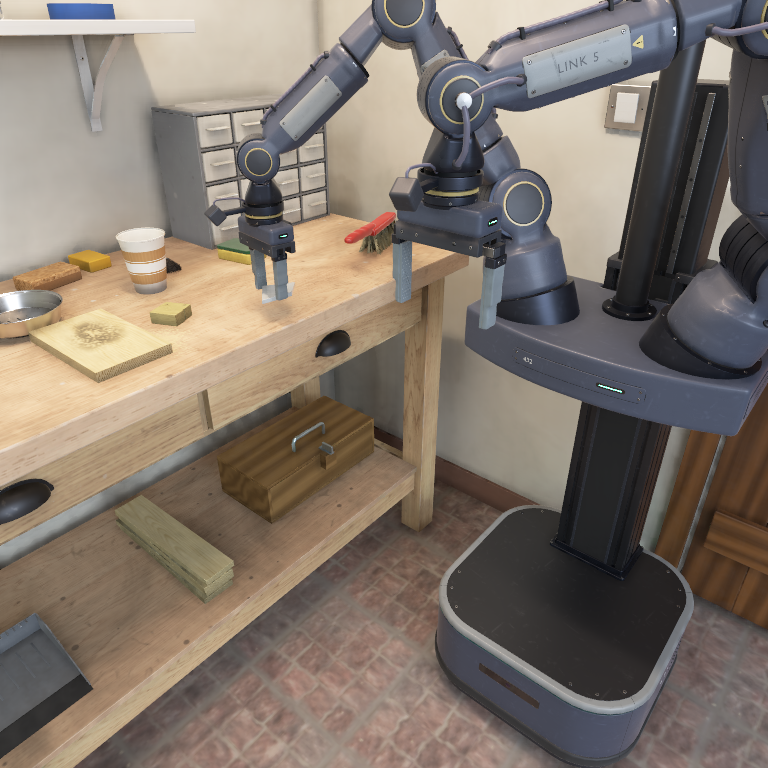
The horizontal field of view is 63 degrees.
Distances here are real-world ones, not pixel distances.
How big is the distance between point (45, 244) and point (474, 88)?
112.6 centimetres

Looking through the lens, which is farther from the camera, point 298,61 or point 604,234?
point 298,61

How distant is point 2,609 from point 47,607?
9.5 centimetres

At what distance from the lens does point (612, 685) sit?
1193mm

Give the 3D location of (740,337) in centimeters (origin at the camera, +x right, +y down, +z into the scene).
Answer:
(47.9, -6.2, 83.9)

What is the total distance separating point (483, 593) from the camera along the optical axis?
1.385 metres

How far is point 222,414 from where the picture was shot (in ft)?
3.722

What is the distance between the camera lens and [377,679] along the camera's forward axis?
4.855 ft

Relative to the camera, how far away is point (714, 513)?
1538 millimetres

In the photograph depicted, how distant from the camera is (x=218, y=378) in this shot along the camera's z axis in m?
1.026

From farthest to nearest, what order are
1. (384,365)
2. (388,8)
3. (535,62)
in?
(384,365) > (388,8) > (535,62)

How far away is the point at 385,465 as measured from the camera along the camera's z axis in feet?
5.878

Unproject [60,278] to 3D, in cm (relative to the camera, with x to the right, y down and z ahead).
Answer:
(-65.5, -21.3, 126.4)

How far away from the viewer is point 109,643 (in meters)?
1.280

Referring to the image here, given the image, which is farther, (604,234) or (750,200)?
(604,234)

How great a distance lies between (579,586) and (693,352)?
0.723 m

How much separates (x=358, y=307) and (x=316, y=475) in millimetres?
587

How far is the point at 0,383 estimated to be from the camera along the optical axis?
934 millimetres

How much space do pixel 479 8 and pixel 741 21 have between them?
98.9 centimetres

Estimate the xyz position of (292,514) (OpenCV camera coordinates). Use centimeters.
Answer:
(-23.6, 33.7, 161.4)

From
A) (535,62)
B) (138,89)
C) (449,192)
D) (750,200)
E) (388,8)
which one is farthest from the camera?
(138,89)

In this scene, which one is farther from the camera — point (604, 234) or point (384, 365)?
point (384, 365)

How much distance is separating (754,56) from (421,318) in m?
0.996
